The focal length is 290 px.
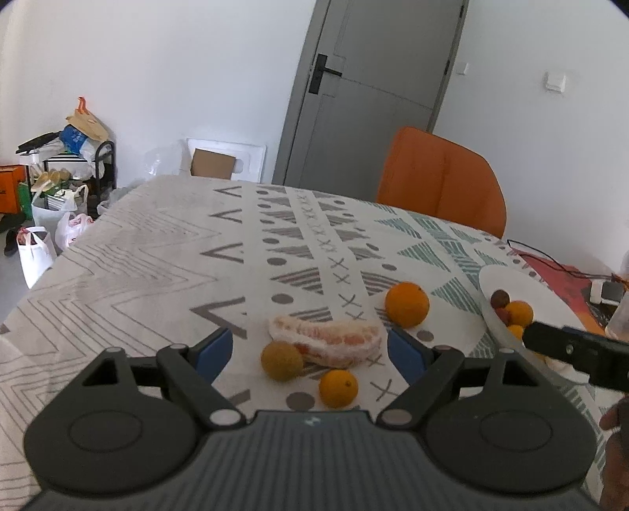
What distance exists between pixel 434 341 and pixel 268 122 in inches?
60.96

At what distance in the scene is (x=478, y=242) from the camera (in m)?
0.503

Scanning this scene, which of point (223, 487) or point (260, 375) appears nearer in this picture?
point (223, 487)

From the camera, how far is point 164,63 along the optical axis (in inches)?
46.45

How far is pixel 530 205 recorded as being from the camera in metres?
0.921

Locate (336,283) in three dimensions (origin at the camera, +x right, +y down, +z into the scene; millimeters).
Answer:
(24, 20, 284)

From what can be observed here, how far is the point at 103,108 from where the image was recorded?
122.3 centimetres

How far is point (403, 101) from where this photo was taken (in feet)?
4.894

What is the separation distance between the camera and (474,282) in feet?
1.182

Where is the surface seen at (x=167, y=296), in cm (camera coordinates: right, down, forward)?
(-11.6, 2.7, 21.3)

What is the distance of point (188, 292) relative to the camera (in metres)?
0.223

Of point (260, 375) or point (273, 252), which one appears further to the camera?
point (273, 252)

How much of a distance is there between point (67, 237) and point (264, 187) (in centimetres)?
124.0

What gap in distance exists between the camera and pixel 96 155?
1189mm

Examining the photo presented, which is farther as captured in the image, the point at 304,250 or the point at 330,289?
the point at 304,250

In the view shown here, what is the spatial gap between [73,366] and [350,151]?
1.709 meters

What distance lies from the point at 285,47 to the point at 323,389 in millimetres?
1647

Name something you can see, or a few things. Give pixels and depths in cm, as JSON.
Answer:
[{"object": "counter", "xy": [137, 256], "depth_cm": 24.5}, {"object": "pomelo segment", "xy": [326, 342], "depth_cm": 19.7}]
